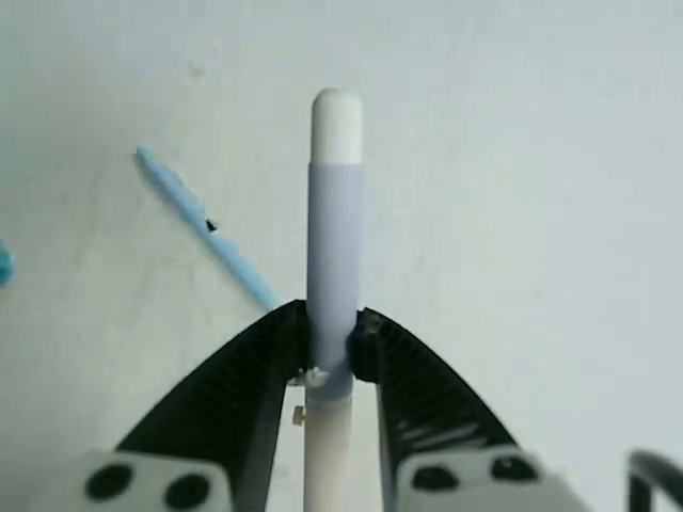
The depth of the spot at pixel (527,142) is 352 millimetres.
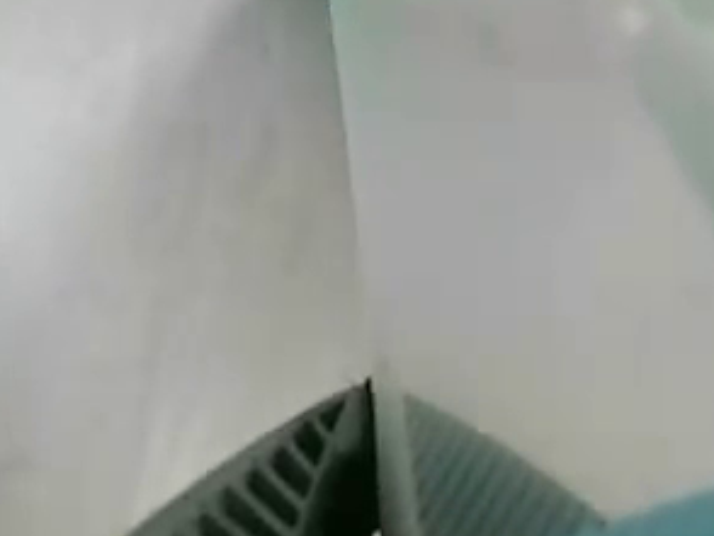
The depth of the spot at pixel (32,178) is 263 millimetres.
